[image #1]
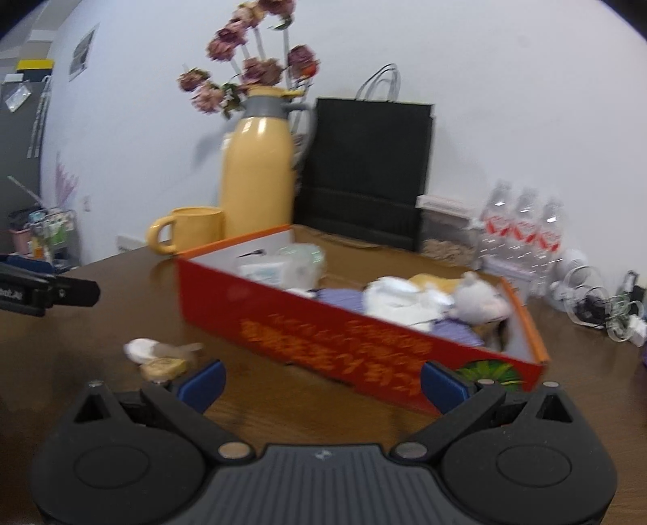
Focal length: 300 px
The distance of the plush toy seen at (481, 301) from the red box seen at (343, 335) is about 5.8 in.
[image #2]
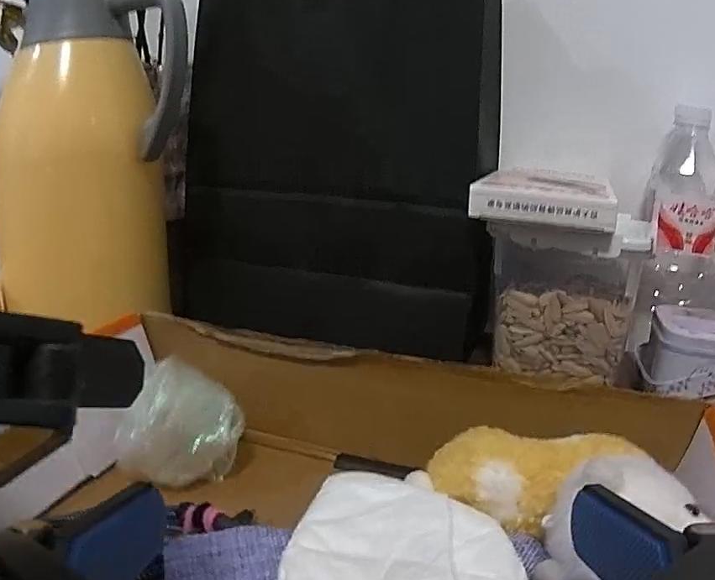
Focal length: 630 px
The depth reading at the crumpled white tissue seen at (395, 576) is 7.1 in.
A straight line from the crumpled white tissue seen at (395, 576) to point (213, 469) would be 6.2 in long.
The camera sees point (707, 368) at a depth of 15.3 in.
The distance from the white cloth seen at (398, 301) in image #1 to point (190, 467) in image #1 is 9.8 in.
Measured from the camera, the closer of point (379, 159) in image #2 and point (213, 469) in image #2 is point (213, 469) in image #2.
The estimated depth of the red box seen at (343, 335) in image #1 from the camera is 8.4 in.
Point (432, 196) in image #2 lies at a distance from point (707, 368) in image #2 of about 9.2 in.
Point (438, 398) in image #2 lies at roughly 12.2 in from the camera.
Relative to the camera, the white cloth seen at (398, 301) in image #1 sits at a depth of 10.9 in.
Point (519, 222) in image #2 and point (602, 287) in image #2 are 3.2 in apart.
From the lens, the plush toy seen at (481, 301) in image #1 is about 10.4 in away.
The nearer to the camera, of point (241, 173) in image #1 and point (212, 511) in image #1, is point (212, 511) in image #1.
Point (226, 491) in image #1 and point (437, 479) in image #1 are 1.5 in apart.
